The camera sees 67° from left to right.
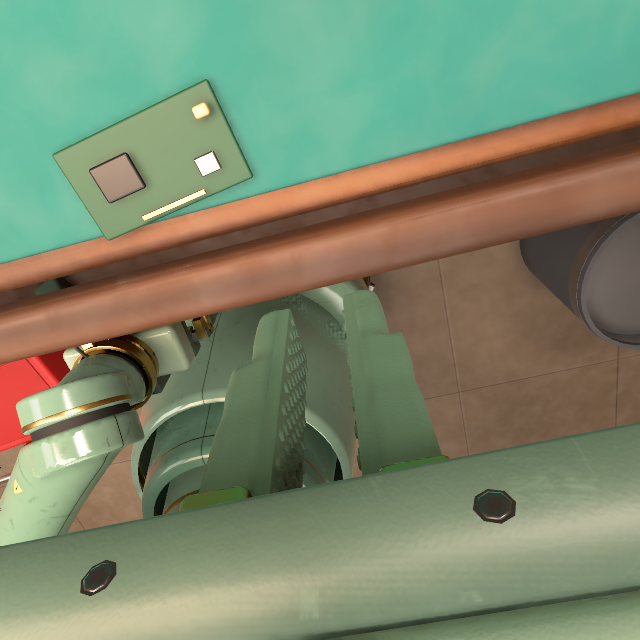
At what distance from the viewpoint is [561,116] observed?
0.253m

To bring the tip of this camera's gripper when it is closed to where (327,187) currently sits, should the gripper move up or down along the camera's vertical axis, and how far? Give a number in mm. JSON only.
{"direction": "up", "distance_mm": 77}

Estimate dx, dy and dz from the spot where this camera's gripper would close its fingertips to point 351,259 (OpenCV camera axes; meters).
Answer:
(0.016, -0.036, 0.117)

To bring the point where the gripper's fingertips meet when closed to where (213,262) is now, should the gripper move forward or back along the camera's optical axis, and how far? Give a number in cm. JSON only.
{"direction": "forward", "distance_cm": 12.2}

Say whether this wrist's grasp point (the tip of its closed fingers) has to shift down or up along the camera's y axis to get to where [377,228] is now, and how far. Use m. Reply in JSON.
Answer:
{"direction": "up", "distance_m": 0.052}

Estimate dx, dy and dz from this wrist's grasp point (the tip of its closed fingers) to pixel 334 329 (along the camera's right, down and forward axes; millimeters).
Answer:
(24, 14, 671)

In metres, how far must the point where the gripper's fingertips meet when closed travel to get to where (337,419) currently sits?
0.529

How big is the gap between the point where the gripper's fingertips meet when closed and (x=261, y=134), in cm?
14.4

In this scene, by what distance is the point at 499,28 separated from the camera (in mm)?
229

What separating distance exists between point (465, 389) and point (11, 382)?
1073 millimetres

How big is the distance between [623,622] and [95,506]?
1.671 m

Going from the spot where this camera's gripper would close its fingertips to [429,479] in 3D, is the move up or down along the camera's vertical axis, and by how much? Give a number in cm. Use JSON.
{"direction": "down", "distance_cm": 1.8}

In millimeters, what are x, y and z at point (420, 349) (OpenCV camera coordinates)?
(251, 74, 1197)

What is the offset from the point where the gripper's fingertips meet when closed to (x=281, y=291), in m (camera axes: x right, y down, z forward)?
(-0.024, -0.019, 0.127)

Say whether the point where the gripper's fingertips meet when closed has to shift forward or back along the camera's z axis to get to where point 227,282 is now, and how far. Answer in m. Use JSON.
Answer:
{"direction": "forward", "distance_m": 0.123}

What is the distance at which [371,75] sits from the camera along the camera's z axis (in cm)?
23.9

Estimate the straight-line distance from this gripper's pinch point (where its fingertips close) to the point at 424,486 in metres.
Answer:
0.094

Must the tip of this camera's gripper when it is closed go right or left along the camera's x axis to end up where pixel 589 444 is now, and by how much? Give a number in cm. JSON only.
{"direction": "right", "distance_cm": 3.2}

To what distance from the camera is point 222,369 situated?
63.9 cm
